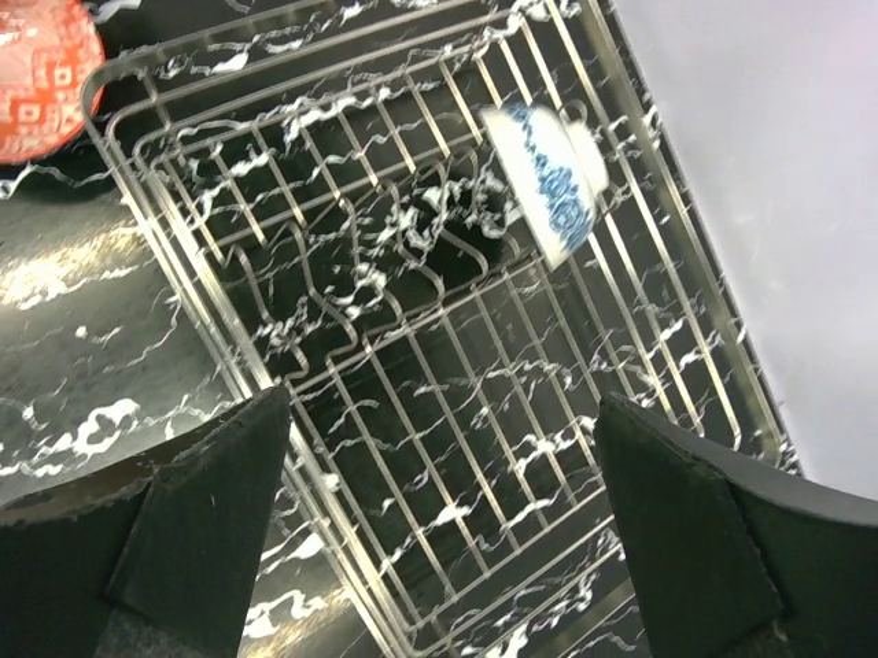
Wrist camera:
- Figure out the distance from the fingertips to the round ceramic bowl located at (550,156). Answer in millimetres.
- Something like 215 mm.
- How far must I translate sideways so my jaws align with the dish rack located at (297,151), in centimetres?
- Probably 10.5 cm to the left.
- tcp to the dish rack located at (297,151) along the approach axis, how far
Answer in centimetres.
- That'd be 27.3 cm.
